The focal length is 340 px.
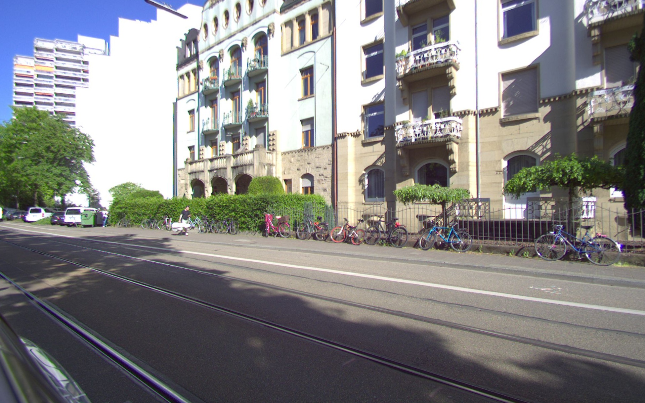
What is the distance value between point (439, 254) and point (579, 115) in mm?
8735

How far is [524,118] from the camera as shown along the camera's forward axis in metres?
14.6

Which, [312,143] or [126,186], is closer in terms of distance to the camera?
[312,143]

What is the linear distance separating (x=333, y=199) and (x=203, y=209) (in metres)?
9.06

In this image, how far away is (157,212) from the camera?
23501 millimetres

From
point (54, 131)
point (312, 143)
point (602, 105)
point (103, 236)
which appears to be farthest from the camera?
point (54, 131)

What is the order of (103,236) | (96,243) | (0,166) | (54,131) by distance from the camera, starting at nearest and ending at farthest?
(96,243) < (103,236) < (54,131) < (0,166)

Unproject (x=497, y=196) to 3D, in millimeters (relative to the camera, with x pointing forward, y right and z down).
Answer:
(15302, 8214, -167)

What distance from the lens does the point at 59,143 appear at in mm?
36457

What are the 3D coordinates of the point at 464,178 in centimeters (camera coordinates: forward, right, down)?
(1586, 693, -100)

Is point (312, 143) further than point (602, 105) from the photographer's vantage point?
Yes

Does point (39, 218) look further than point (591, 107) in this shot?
Yes

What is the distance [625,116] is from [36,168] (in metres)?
47.3

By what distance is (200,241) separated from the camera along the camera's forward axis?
1566 cm

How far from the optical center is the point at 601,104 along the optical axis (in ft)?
39.7

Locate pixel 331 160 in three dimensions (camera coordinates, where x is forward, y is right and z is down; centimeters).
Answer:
(2122, 88, -248)

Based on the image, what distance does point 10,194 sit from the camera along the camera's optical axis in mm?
63581

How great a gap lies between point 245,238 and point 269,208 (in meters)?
1.84

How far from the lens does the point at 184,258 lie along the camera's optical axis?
10323 millimetres

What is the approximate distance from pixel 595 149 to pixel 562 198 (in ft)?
9.23

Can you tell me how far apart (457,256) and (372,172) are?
1111 centimetres

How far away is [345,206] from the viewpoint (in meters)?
20.2

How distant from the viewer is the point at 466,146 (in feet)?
51.8
